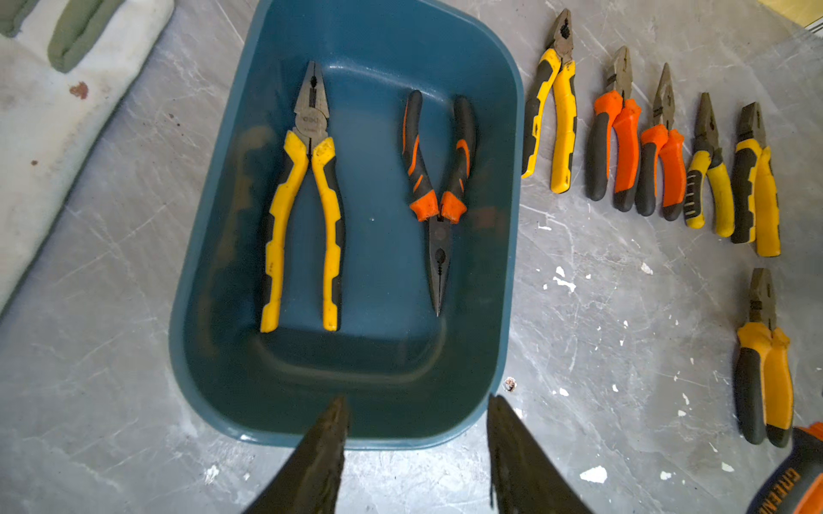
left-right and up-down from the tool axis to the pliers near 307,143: left: 7 centimeters and up: 6 centimeters
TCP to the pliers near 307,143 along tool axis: 14 centimeters
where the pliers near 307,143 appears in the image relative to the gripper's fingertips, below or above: above
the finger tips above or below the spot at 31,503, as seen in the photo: above
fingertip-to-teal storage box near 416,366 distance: 12 centimeters
